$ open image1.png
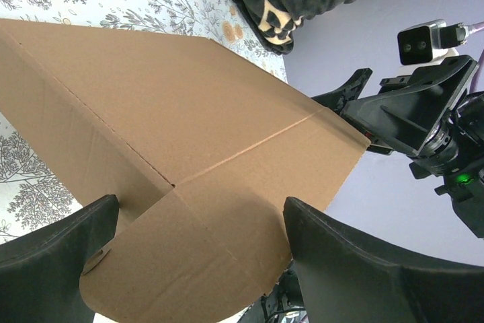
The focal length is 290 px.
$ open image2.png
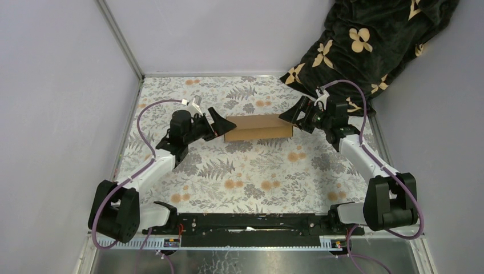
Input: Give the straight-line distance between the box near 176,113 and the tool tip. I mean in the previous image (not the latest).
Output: ~61 millimeters
